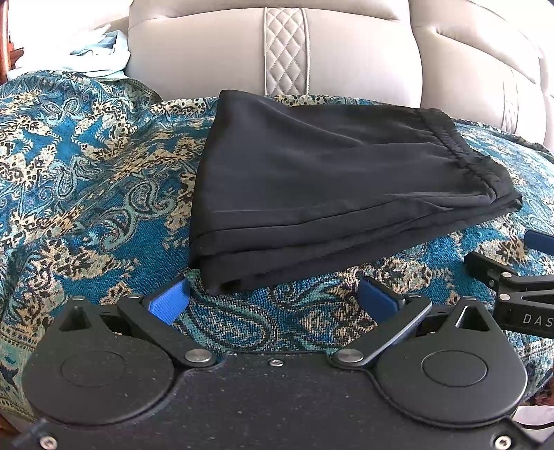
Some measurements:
Of the spot at pixel (457,161) and the spot at pixel (331,254), the more distant from the viewpoint is the spot at pixel (457,161).
In this image, the depth of the spot at pixel (176,305) is roughly 116 mm.
The distance between the camera and the spot at pixel (116,265) comes out to 154 mm.
Measured from the camera, the farther of the spot at pixel (464,223) and the spot at pixel (237,231) is the spot at pixel (464,223).
The scene depth at the spot at pixel (77,221) is 196 mm.
